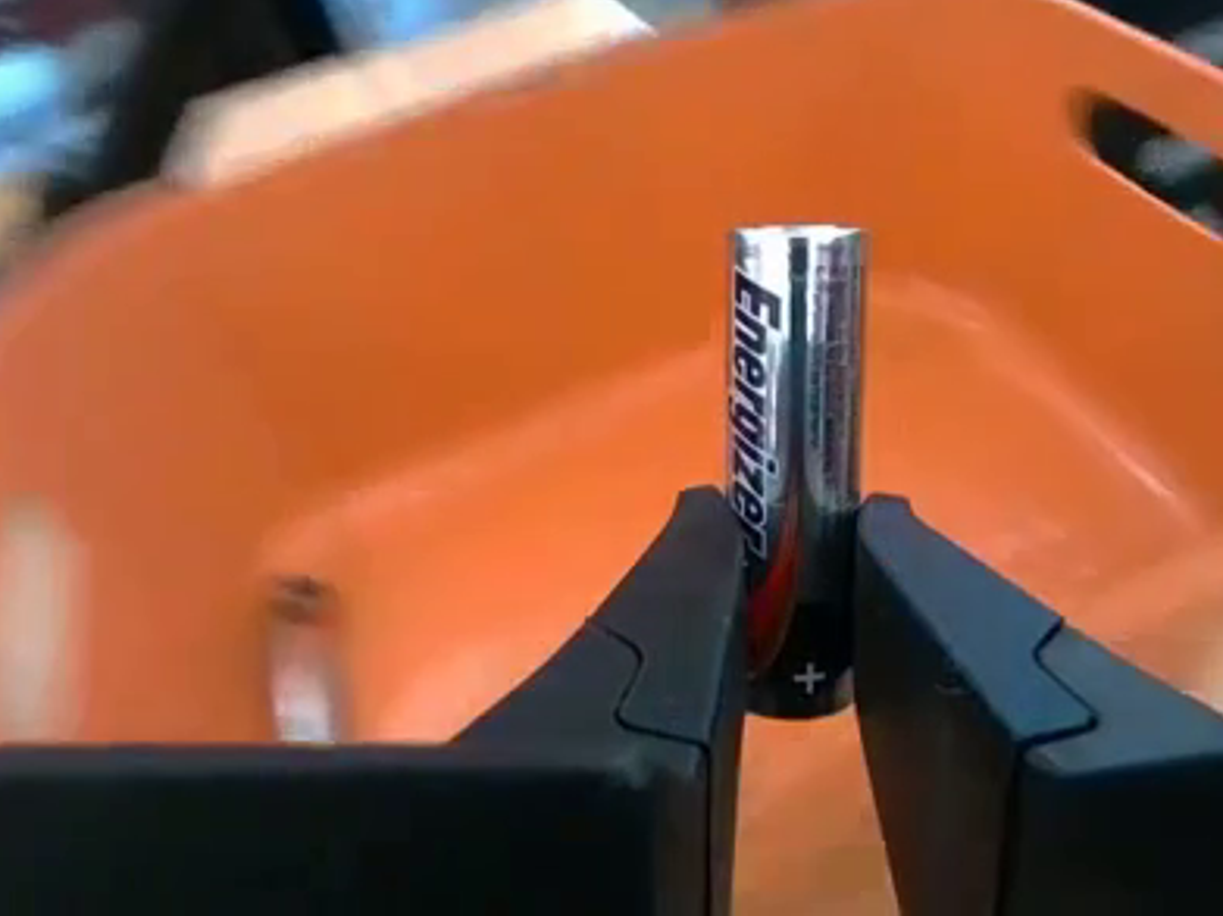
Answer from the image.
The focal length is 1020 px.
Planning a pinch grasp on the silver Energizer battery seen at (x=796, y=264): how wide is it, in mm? 12 mm
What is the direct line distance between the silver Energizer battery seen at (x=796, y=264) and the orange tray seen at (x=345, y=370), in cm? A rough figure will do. 15 cm
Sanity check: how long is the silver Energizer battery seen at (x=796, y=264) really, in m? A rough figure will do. 0.05 m
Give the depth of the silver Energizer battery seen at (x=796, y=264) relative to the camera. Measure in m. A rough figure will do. 0.09 m
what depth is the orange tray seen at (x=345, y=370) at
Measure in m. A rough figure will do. 0.21 m
